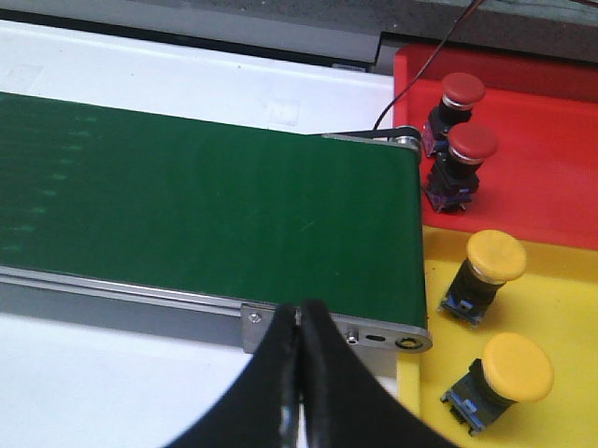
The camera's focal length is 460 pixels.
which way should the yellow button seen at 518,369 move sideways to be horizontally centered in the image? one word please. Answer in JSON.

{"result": "left"}

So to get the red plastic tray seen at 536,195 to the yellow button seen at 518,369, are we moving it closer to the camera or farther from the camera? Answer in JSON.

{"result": "closer"}

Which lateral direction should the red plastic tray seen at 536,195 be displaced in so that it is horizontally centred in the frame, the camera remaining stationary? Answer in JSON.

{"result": "left"}

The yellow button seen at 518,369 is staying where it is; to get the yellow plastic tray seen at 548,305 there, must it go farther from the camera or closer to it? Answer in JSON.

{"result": "closer"}

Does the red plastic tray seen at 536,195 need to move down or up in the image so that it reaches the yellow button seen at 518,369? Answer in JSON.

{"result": "down"}

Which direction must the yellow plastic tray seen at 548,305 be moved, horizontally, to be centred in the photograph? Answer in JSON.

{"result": "left"}

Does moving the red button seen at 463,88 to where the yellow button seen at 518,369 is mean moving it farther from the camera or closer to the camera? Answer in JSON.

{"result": "closer"}

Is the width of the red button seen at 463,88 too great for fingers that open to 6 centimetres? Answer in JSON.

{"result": false}

